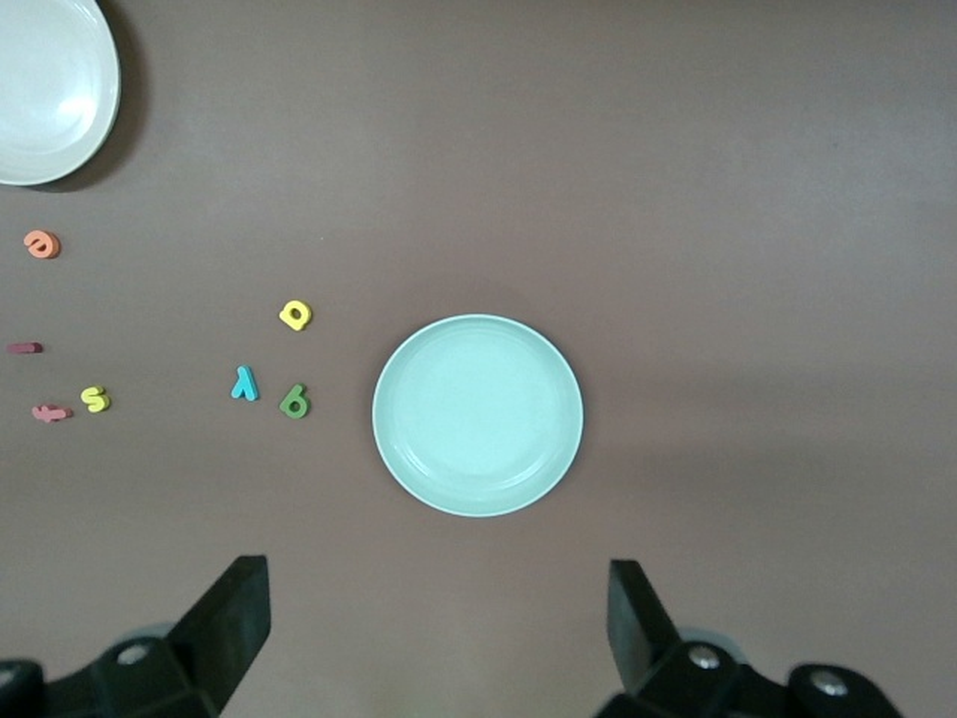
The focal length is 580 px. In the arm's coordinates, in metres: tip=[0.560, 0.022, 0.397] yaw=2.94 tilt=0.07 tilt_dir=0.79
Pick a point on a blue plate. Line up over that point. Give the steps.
Blue plate: pixel (476, 407)
Spot straight below the gripper: (481, 352)
Error right in the image ≈ -0.006 m
Error up in the image ≈ -0.054 m
Image right, in the arm's axes = (cos(yaw), sin(yaw)) = (cos(2.94), sin(2.94)) = (-0.980, 0.200)
Image up, in the arm's axes = (-sin(yaw), cos(yaw)) = (-0.200, -0.980)
Move = error right * image right + error up * image up = -0.006 * (-0.980, 0.200) + (-0.054) * (-0.200, -0.980) = (0.017, 0.052) m
Target = tip + move = (0.560, 0.022) + (0.017, 0.052) = (0.577, 0.074) m
Length of the move = sqrt(0.017^2 + 0.052^2) = 0.055 m
Already lined up (within 0.02 m)? 0.055 >= 0.02, so no
